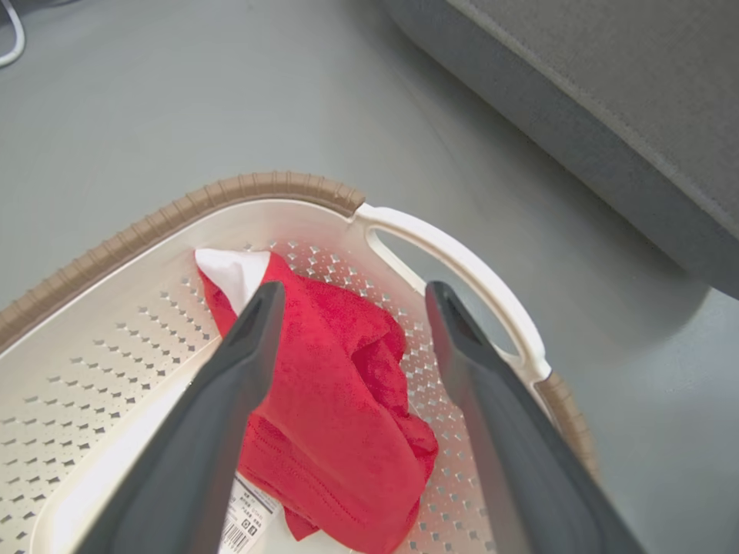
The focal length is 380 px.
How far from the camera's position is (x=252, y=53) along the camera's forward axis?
39.5 cm

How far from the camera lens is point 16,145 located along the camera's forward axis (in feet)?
1.034

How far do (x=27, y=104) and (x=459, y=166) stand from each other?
1.377 ft

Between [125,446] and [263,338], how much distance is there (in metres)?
0.236

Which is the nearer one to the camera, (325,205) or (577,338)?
(325,205)

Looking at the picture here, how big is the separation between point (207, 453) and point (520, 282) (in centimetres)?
34.2

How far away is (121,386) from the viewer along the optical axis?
0.233 m

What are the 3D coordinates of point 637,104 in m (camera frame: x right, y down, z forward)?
(0.185, -0.120, 0.252)

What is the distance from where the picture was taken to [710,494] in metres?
0.323

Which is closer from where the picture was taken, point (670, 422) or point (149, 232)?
point (149, 232)

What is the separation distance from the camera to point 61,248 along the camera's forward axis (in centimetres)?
29.4

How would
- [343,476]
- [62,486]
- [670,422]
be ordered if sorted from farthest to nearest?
1. [670,422]
2. [62,486]
3. [343,476]

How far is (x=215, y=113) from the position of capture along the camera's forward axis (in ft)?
1.187

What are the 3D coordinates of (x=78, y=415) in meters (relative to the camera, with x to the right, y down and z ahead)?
(-0.171, 0.082, 0.216)

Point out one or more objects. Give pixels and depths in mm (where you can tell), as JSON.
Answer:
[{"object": "red garment", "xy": [338, 400], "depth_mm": 177}, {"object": "label sticker", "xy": [249, 509], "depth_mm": 248}, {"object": "basket", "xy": [106, 247]}]

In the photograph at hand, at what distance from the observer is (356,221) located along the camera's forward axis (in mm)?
176

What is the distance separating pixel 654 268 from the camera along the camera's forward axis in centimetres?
38.8

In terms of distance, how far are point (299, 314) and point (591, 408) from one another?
0.293 meters
